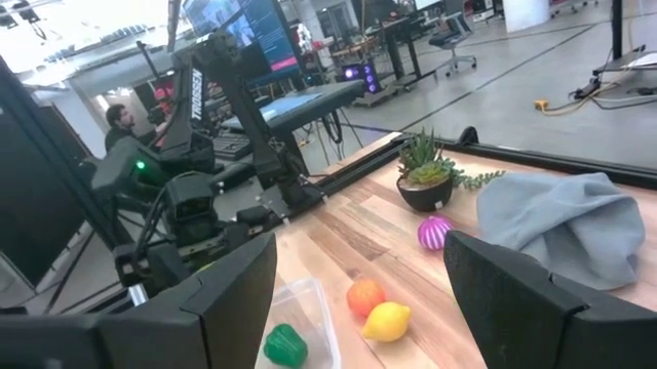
Prompt: Is the lemon at (386, 324) left or right of the robot hand?
a: left b: right
Response: b

Prompt: fingertips to the peach-coloured round toy fruit under 30cm?
a: No b: Yes
Response: a

Prompt: Along the line the hand is pointing, how far ahead of the fingertips does the lemon at (386, 324) lie?
a: 21.2cm b: 15.0cm
Response: a

